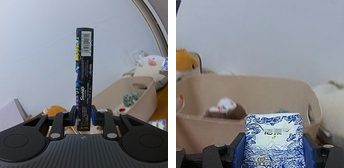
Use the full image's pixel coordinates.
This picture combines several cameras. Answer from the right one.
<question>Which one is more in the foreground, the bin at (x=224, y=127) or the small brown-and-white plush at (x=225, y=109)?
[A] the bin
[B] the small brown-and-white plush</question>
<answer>A</answer>
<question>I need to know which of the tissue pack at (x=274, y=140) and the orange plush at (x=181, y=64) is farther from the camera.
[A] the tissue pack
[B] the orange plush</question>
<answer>B</answer>
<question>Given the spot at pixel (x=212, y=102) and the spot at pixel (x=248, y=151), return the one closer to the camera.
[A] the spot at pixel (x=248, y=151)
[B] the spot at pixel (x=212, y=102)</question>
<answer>A</answer>
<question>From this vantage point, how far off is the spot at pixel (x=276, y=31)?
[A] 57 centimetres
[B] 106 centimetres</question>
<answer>A</answer>
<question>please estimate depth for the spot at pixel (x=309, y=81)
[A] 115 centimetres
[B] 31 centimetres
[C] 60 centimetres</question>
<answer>C</answer>
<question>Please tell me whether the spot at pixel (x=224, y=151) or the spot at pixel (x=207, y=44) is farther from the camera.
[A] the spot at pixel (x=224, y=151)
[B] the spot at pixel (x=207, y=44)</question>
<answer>B</answer>
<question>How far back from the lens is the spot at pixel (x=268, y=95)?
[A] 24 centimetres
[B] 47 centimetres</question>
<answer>B</answer>
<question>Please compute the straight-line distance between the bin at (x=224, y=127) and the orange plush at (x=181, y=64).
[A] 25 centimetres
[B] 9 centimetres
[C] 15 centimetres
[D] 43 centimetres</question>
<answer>A</answer>
